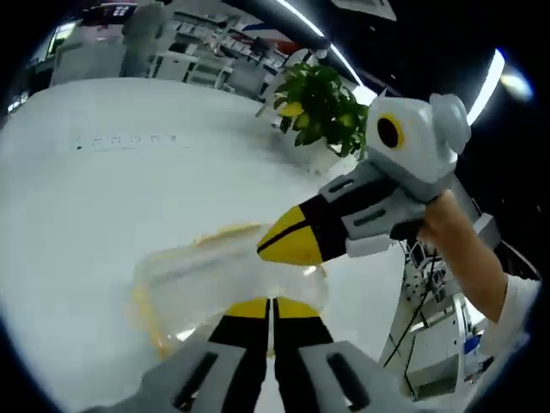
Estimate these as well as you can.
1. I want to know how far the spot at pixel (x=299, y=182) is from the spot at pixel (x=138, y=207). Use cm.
39.2 cm
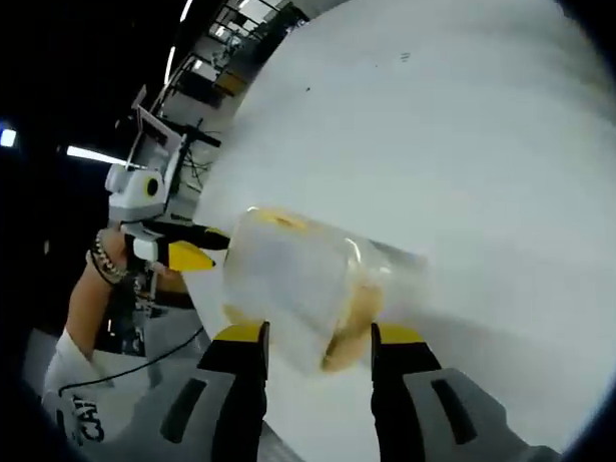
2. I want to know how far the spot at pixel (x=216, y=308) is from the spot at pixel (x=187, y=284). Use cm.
29.5 cm
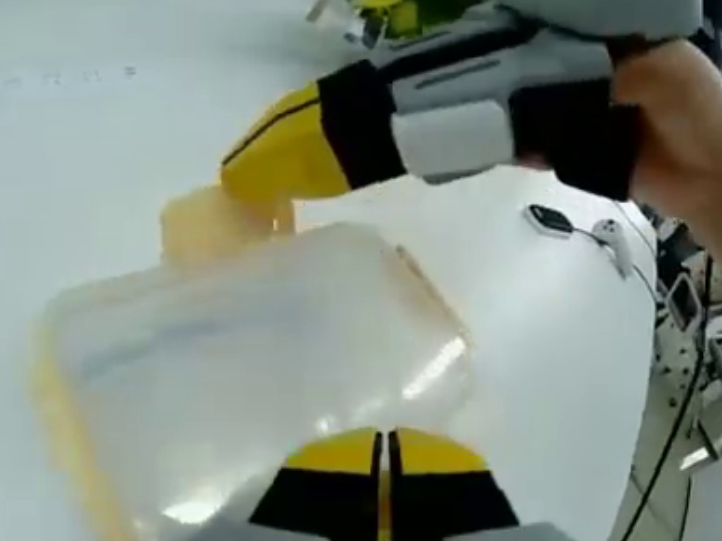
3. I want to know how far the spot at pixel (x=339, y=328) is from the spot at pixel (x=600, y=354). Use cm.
33.4 cm
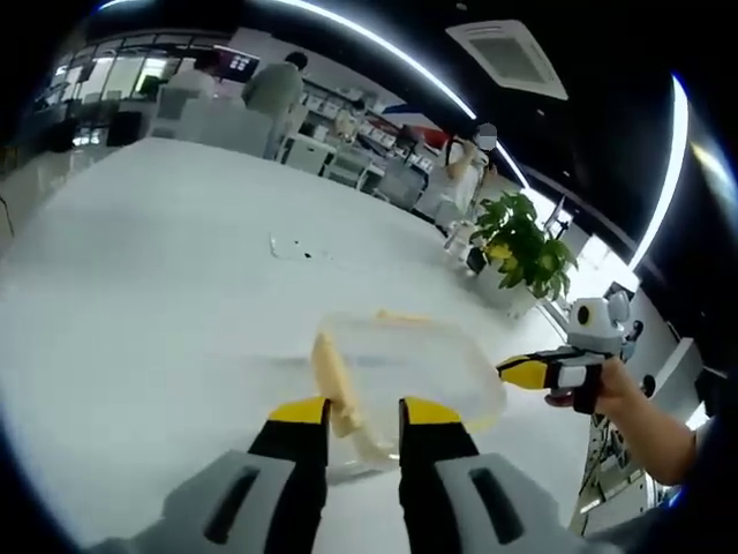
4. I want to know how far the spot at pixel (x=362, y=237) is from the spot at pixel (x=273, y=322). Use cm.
34.9 cm
